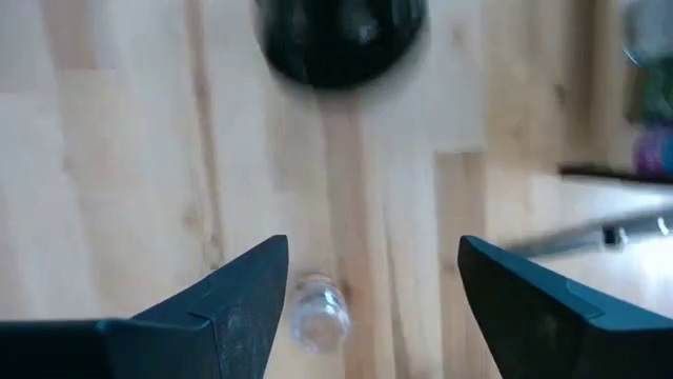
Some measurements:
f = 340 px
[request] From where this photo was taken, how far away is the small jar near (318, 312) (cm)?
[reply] 22.2 centimetres
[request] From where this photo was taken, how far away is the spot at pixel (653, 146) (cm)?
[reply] 21.0 centimetres
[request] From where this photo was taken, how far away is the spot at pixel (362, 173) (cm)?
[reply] 26.4 centimetres
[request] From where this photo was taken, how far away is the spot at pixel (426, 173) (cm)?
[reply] 27.2 centimetres
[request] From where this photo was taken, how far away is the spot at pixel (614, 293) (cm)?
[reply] 31.3 centimetres
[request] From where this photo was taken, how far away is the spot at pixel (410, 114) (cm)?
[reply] 26.4 centimetres
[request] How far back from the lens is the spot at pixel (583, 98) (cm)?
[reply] 28.2 centimetres
